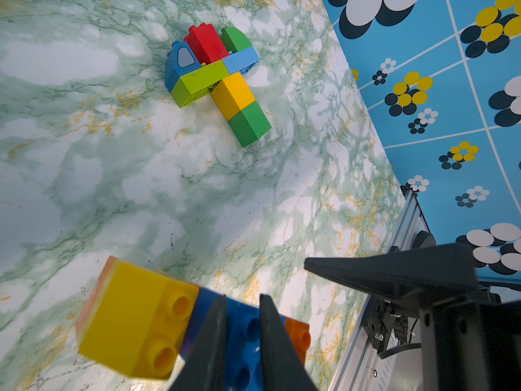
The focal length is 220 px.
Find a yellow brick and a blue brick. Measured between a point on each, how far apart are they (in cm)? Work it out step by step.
Yellow brick: pixel (233, 95), depth ~ 25.5 cm
Blue brick: pixel (242, 60), depth ~ 27.3 cm
Difference in the image plane ~ 4.9 cm
Depth difference = 27.3 - 25.5 = 1.8 cm
Total distance = sqrt(difference in the image plane**2 + depth difference**2) = sqrt(4.9**2 + 1.8**2) = 5.2 cm
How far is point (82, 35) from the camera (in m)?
0.20
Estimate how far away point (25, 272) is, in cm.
15.5
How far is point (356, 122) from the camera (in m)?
0.49
